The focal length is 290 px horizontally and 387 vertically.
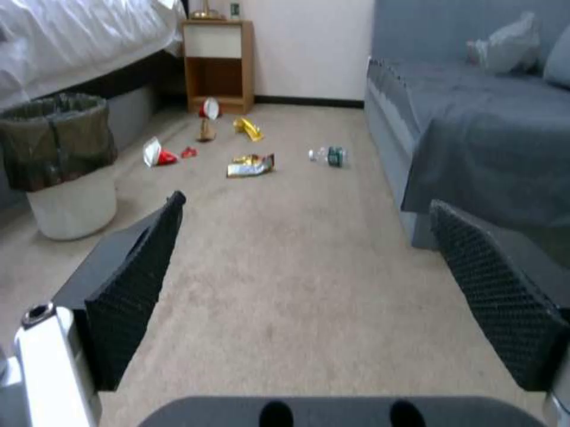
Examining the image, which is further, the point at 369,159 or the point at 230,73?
the point at 230,73

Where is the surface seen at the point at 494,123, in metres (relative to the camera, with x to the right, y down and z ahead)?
(0.456, -0.145, 0.623)

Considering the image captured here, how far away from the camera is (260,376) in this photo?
0.49m

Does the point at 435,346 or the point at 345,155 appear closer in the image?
the point at 435,346

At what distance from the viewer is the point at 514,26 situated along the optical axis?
108.9cm

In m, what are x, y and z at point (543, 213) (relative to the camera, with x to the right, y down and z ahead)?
(0.593, 0.003, 0.654)

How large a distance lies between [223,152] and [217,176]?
0.22 meters

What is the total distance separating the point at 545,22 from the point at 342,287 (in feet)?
3.90

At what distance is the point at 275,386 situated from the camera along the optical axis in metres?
0.48

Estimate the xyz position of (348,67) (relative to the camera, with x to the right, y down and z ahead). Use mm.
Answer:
(425, -737, 1954)

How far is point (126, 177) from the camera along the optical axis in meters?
1.11

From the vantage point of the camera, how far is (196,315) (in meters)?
0.60

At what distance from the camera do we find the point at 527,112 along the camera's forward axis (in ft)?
2.14

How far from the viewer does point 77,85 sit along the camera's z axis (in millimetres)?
1064

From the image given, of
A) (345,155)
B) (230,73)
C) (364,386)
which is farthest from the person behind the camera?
(230,73)

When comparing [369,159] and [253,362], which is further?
[369,159]

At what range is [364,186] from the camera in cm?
107.4

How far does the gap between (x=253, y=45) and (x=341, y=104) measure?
67.4 cm

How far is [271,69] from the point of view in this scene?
6.600 feet

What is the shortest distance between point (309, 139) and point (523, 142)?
3.236ft

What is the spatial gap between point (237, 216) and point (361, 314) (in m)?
0.46

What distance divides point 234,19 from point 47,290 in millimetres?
1406

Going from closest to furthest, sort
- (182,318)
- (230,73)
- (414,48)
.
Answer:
(182,318)
(414,48)
(230,73)
